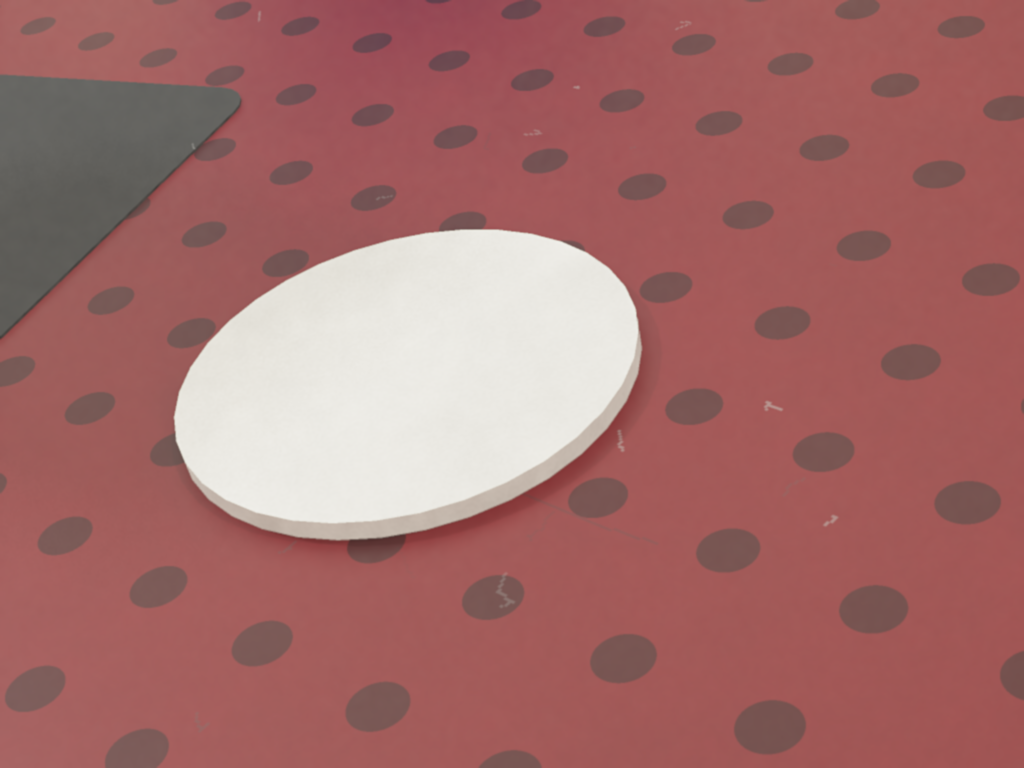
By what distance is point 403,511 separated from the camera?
329 mm

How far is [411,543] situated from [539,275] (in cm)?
7.5

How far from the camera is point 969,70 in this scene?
416 mm

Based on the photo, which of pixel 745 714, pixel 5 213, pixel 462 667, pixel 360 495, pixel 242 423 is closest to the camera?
pixel 745 714

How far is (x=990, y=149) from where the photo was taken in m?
0.389

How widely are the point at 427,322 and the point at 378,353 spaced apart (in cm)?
1.2

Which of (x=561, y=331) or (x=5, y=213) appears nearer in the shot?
(x=561, y=331)

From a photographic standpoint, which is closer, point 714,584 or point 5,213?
point 714,584

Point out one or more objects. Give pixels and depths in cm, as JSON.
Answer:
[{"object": "coaster", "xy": [408, 384], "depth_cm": 35.9}]

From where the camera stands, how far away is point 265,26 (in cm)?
51.2

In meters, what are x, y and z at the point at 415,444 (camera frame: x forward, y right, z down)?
(0.344, -0.018, 0.011)

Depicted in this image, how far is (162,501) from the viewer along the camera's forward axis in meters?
0.353

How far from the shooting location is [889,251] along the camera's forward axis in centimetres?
36.8

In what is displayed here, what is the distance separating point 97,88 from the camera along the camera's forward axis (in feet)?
1.643

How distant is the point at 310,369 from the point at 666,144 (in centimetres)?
10.1

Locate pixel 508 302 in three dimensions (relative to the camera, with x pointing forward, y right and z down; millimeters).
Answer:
(374, -1, -16)

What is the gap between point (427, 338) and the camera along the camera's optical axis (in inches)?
14.56

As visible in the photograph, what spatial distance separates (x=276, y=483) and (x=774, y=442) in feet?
0.294
